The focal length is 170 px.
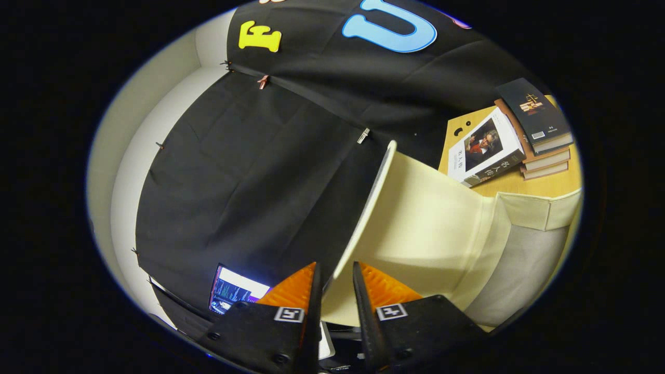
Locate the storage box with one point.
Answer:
(524, 259)

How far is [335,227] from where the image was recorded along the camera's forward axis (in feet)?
2.689

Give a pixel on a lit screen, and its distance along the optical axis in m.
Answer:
[234, 291], 0.542 m

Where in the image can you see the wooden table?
[524, 184]

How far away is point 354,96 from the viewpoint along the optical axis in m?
0.754

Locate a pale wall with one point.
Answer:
(130, 156)

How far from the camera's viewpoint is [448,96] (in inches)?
18.69

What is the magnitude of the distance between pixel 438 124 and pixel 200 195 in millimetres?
1286

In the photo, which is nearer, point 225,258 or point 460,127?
point 460,127

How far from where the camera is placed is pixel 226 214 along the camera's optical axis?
717mm

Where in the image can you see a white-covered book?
(485,150)

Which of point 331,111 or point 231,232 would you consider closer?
point 231,232

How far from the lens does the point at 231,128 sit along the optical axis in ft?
2.541

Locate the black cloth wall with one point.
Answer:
[249, 171]

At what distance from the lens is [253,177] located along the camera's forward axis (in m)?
0.766

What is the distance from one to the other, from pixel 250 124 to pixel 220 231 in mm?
683

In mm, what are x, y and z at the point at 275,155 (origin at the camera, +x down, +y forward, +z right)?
(-226, 809, -315)

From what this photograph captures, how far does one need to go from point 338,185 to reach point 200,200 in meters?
0.759

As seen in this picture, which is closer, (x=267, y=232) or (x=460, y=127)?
(x=460, y=127)

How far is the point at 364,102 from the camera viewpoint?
0.760 meters

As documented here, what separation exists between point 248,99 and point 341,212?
0.969 meters

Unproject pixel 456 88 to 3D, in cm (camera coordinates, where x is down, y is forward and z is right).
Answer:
(-47.5, 41.0, 47.0)

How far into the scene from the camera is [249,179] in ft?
2.502
